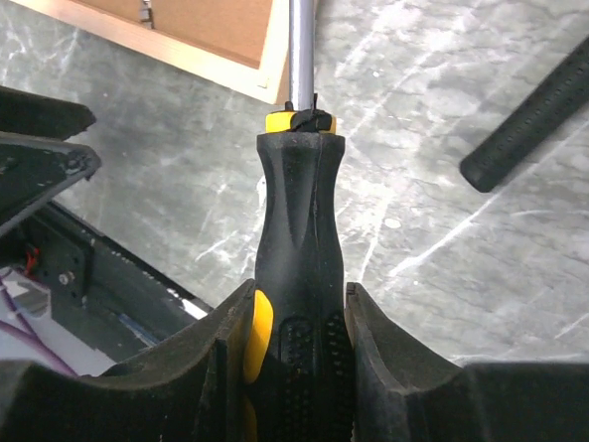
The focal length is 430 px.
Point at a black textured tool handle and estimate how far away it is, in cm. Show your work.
Location: (556, 91)
Edge pixels: (556, 67), (588, 100)
Apparent size = sqrt((588 - 556)**2 + (100 - 67)**2) = 46 px
Physical size ~ 1.9 cm
Depth = focal length * physical size / apparent size = 430 * 1.9 / 46 = 17.8 cm
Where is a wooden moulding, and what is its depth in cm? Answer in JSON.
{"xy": [223, 62], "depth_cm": 24.2}
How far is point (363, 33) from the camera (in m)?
0.224
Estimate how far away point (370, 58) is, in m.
0.226
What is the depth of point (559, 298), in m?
0.221
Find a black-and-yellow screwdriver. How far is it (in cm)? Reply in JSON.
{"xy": [299, 352], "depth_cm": 9.7}
